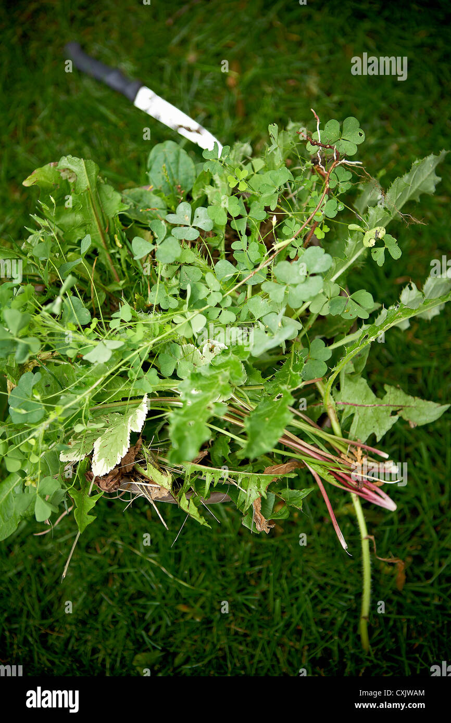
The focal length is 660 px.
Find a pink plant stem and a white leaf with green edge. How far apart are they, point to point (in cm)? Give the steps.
Pink plant stem: at (328, 507), depth ≈ 58.2 cm
White leaf with green edge: at (117, 439), depth ≈ 54.1 cm
Difference across the image ≈ 19.1 cm
Depth difference = 58.2 − 54.1 = 4.1 cm
Straight-line distance = √(difference across the image² + depth difference²) = √(19.1² + 4.1²) = 19.5 cm
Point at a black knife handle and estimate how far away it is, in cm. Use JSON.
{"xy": [103, 72], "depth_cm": 82.7}
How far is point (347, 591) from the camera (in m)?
0.779
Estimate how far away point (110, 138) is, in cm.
84.7
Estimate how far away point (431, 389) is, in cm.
80.1
